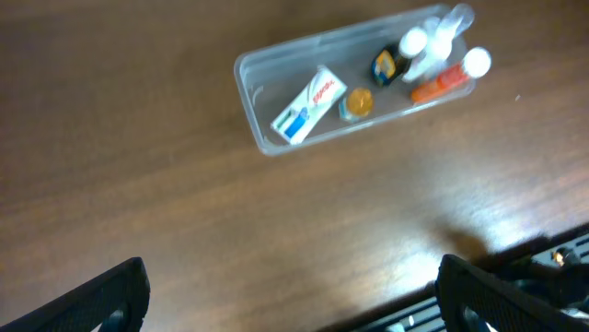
Question: How much more must the gripper move forward for its fingers to be level with the container seen at 274,69?
Answer: ~14.9 inches

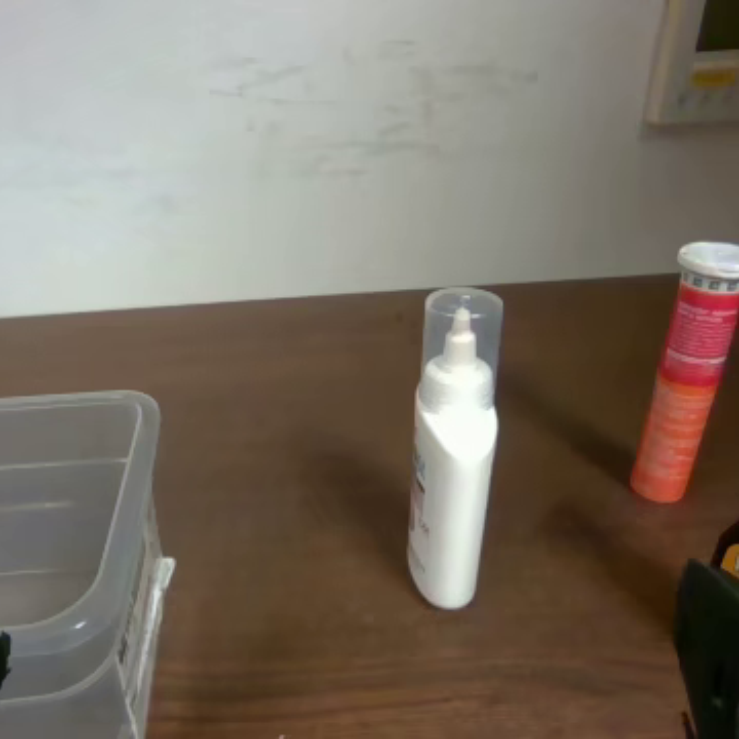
Question: How much more must the gripper move forward for its fingers to be level with the orange Redoxon tube seen at 721,265?
Answer: ~8.5 inches

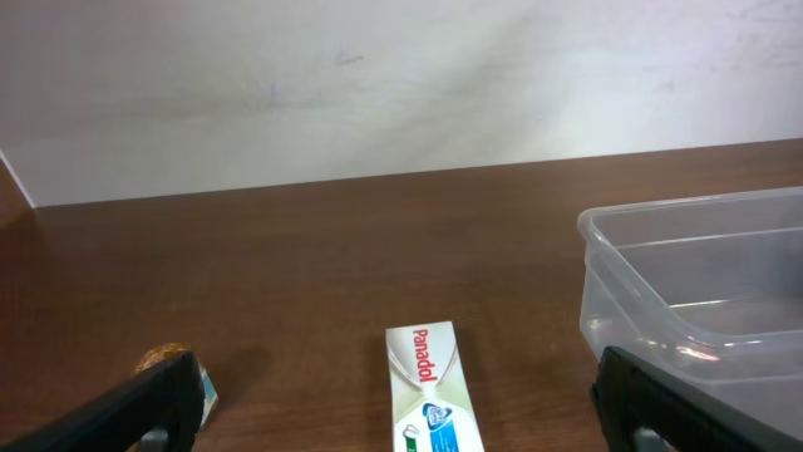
Question: How much more must the gripper move forward for its fingers to be level with the box seen at 433,412?
Answer: ~3.8 inches

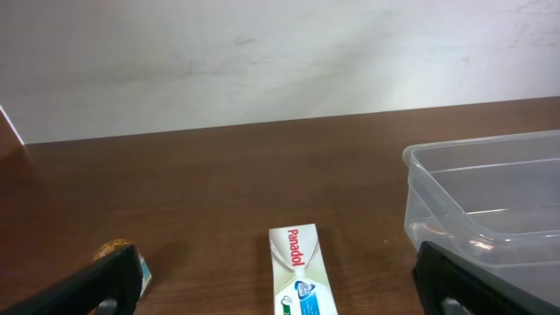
Question: How much more must the gripper move forward for its fingers to be level with the box seen at 302,287?
Answer: ~3.8 inches

